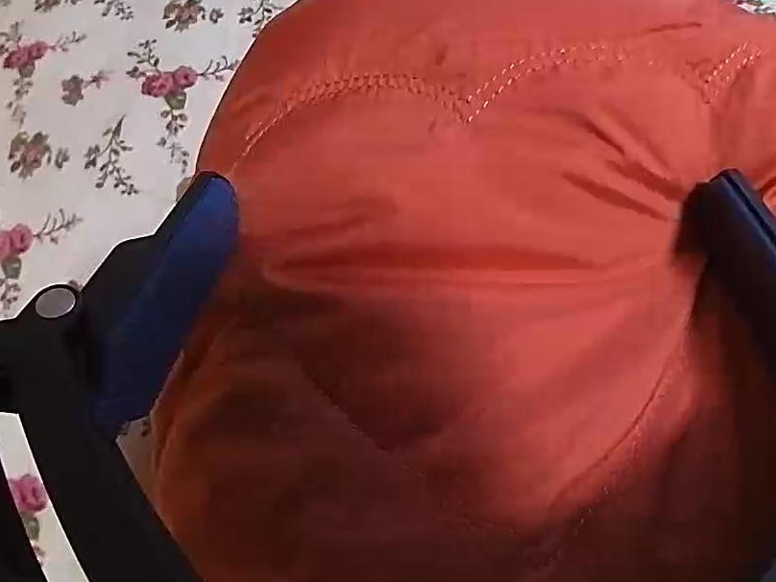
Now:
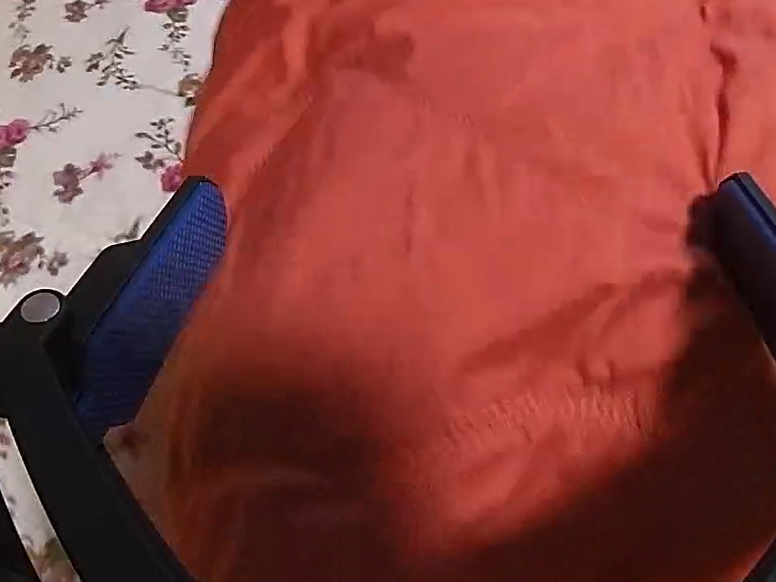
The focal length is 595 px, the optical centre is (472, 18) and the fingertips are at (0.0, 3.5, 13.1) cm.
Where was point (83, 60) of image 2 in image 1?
[80, 153]
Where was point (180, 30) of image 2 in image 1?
[178, 119]
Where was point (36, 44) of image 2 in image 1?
[33, 131]
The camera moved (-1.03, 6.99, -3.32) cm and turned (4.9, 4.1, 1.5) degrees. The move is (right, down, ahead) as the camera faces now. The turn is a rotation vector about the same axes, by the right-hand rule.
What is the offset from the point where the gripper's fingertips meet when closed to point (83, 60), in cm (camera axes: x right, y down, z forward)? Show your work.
Same point in image 1: (80, 153)
Lens distortion: too large to triangulate
Depth by eye ≈ 25.1 cm
Right of the camera ≈ -19.5 cm
Down from the camera ≈ 2.1 cm
From the fingertips = (right, down, depth) − fingertips = (-19.5, 2.1, 25.1) − (0.0, 3.5, 13.1) = (-19.5, -1.4, 12.0) cm
Would closing now pinch that exact spot? no
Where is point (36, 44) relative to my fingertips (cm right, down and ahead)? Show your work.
Same point in image 1: (33, 131)
Lens distortion: too large to triangulate
Depth by eye ≈ 25.0 cm
Right of the camera ≈ -22.9 cm
Down from the camera ≈ 1.4 cm
From the fingertips = (right, down, depth) − fingertips = (-22.9, 1.4, 25.0) − (0.0, 3.5, 13.1) = (-22.9, -2.1, 11.9) cm
Would closing now pinch that exact spot? no
